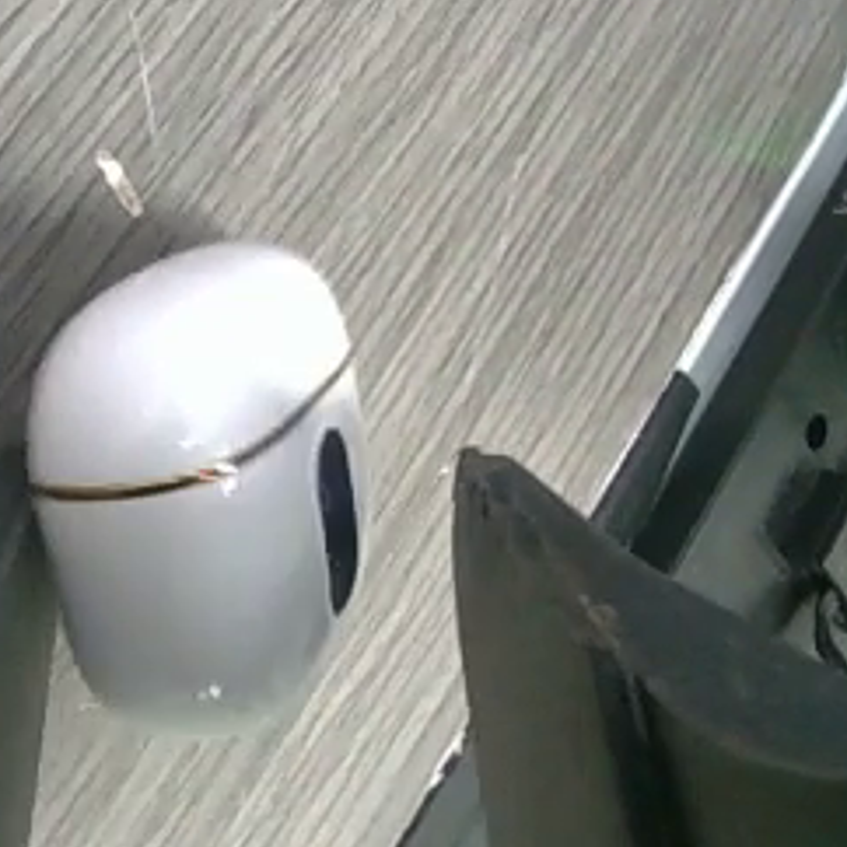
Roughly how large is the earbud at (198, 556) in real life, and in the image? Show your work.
Actual span: about 4.7 cm
Edges: (189, 254), (204, 730)
Span in the image = sqrt((204 - 189)^2 + (730 - 254)^2) = 476 px
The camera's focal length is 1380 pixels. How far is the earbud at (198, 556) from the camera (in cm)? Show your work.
Distance = focal length * actual span / span in the image = 1380 * 4.7 / 476 = 13.6 cm
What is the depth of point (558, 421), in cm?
20.4
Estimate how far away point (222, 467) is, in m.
0.126
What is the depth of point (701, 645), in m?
0.090
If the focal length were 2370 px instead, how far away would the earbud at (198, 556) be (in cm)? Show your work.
Distance = focal length * actual span / span in the image = 2370 * 4.7 / 476 = 23.4 cm
